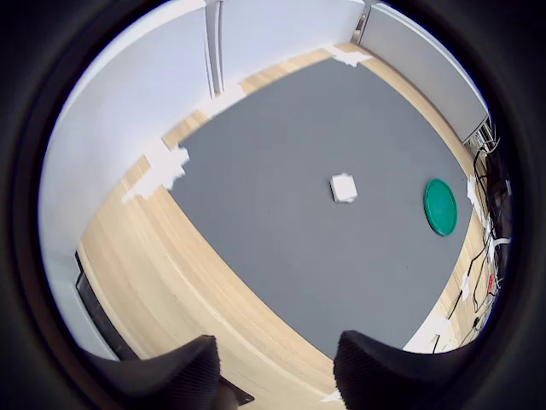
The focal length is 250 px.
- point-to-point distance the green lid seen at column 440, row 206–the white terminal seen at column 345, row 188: 16 cm.
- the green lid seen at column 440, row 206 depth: 26 cm.
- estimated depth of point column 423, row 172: 27 cm.
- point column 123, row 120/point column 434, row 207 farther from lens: Point column 434, row 207.
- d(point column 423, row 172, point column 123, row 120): 39 cm.
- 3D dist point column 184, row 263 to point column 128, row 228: 9 cm.
